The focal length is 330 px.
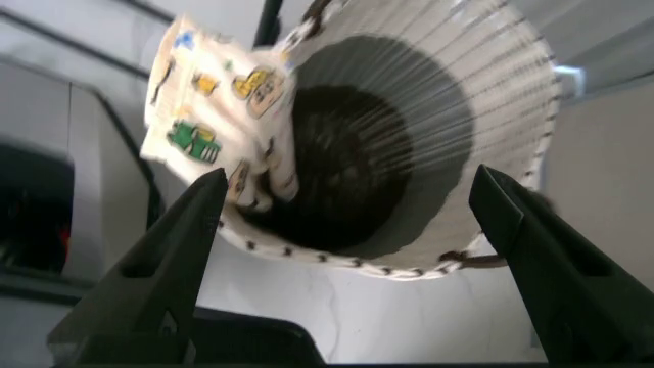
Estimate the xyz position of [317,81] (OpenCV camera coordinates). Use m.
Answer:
(-0.011, -0.187, 0.619)

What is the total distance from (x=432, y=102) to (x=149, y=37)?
601mm

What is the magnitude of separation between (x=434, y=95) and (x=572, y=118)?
0.705 m

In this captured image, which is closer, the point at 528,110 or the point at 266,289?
the point at 528,110

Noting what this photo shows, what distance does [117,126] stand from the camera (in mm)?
473

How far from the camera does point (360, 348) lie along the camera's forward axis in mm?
778

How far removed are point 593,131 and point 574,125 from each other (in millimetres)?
63

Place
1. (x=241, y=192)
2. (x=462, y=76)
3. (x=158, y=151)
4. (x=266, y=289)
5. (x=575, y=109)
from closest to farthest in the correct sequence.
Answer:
1. (x=158, y=151)
2. (x=241, y=192)
3. (x=462, y=76)
4. (x=266, y=289)
5. (x=575, y=109)

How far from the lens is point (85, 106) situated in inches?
17.60

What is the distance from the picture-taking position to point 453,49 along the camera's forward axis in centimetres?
53.5

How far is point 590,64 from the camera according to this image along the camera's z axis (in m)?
1.131

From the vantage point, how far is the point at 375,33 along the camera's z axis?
1.680ft

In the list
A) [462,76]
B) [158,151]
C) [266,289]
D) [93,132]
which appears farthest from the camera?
[266,289]

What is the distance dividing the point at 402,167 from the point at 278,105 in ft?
1.581

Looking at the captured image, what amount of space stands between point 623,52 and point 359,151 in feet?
3.118

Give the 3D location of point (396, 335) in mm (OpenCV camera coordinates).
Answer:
(182, 377, 812)

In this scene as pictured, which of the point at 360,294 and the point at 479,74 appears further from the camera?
the point at 360,294

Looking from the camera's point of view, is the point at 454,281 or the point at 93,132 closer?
the point at 93,132

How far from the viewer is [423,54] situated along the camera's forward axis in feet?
1.839

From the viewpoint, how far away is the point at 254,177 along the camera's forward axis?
35.1cm

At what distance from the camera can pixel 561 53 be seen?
1103 millimetres

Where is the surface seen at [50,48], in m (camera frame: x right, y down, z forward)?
(-0.524, -0.257, 0.638)

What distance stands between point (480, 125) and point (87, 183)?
61.9cm
